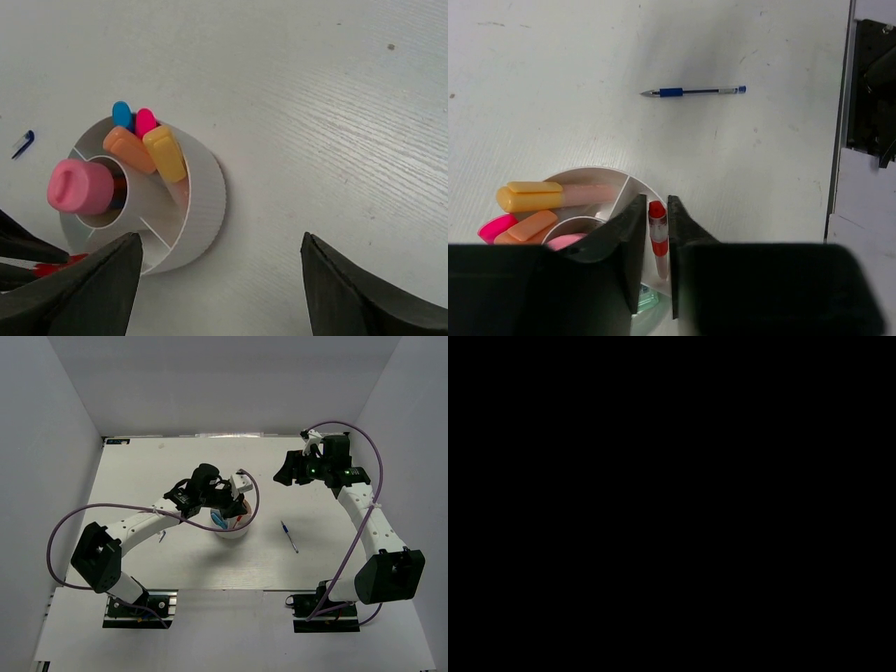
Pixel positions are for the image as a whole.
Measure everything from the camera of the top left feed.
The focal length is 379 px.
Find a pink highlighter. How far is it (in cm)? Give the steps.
Pixel: (79, 185)
Opposite edges: (77, 212), (85, 161)
Apparent size = sqrt((85 - 77)^2 + (212 - 161)^2) = 52 px
Physical size ≈ 3.9 cm
Depth = focal length * physical size / apparent size = 379 * 3.9 / 52 = 28.4 cm
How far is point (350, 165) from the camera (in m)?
0.350
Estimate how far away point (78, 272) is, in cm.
10.2
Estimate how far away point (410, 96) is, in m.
0.334
